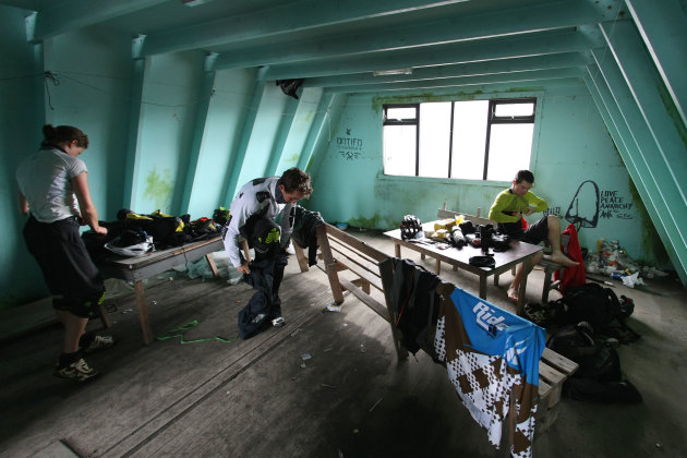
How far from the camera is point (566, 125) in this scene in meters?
5.21

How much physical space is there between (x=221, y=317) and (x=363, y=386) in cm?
197

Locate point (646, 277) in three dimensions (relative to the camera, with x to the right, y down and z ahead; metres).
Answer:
(4.59, 0.74, 4.76)

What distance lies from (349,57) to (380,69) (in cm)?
48

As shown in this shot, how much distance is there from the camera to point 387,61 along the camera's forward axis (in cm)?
393

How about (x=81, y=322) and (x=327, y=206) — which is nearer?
(x=81, y=322)

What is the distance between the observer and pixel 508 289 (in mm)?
4402

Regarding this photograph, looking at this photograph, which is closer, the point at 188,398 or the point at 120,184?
the point at 188,398

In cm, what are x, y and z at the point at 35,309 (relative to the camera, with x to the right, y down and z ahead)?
(-361, 94, 368)

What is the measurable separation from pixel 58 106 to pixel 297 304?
343 cm

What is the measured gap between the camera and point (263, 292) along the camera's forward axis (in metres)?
3.34

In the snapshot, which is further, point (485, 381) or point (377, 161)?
point (377, 161)

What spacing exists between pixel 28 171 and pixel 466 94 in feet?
20.3

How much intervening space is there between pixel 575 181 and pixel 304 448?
5.72 m

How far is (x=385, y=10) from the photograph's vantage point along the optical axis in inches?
88.5

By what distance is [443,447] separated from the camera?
85.2 inches

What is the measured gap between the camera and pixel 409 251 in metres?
6.09

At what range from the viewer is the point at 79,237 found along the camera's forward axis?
268cm

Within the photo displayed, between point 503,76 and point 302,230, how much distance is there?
12.5 feet

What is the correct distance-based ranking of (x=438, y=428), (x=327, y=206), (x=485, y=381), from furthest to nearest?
(x=327, y=206) > (x=438, y=428) > (x=485, y=381)

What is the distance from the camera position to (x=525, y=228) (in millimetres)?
4547

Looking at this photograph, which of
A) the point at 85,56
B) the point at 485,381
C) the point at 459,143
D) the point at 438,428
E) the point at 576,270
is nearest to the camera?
the point at 485,381

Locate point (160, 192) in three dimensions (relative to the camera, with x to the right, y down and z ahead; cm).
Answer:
(-273, -55, 469)
